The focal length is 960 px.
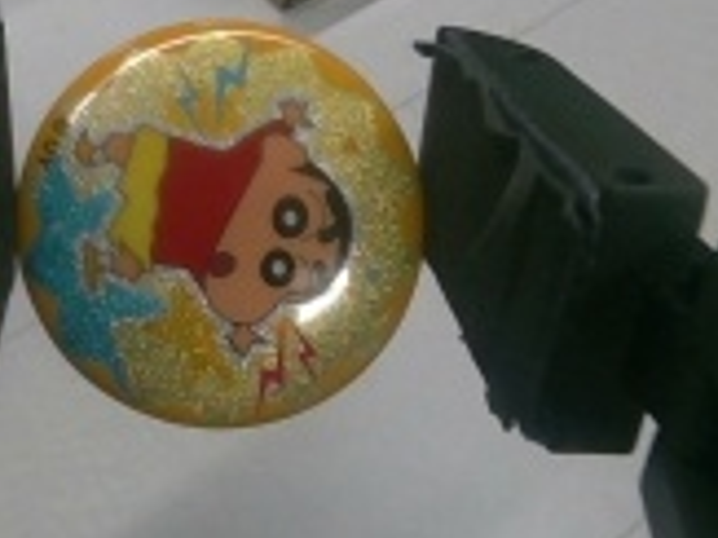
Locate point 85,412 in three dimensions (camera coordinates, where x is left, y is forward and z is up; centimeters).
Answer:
(5.1, 17.4, -2.7)

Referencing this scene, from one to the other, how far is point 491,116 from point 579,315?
0.074 ft

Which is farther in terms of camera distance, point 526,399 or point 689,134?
point 689,134

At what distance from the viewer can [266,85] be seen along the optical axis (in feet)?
0.319

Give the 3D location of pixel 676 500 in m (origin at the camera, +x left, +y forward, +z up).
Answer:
(-0.024, 0.085, -0.018)

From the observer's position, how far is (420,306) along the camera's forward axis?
0.651ft

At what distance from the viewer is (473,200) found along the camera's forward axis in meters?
0.102

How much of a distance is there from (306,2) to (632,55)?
0.256 ft

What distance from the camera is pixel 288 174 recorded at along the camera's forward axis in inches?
3.83

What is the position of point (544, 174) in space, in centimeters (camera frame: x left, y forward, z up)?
(-1.6, 9.0, 0.9)

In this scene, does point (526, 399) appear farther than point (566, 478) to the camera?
No

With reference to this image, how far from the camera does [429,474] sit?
0.181 metres

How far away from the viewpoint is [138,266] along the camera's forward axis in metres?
0.094

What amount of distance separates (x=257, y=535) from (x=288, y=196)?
9.1 centimetres

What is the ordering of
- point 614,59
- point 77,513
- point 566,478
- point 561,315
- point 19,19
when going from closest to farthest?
point 561,315 → point 77,513 → point 566,478 → point 19,19 → point 614,59

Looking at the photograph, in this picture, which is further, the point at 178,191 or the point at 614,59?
the point at 614,59

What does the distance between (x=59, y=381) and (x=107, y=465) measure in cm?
1.9

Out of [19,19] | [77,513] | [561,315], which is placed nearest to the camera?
[561,315]

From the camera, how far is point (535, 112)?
0.095 m

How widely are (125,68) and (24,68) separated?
129 mm

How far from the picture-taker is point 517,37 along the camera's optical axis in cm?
23.9

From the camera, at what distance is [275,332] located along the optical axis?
0.097 metres
